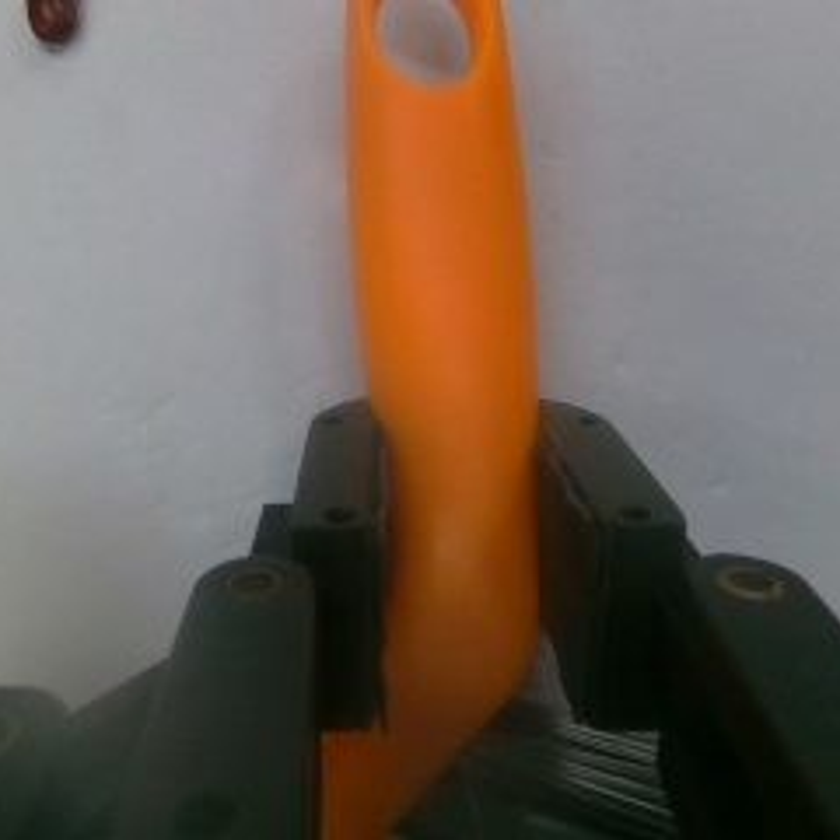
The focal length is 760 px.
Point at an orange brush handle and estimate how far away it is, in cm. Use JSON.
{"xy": [442, 288], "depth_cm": 8.4}
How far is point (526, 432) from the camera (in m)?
0.085
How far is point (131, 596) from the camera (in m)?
0.108
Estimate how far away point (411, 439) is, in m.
0.084
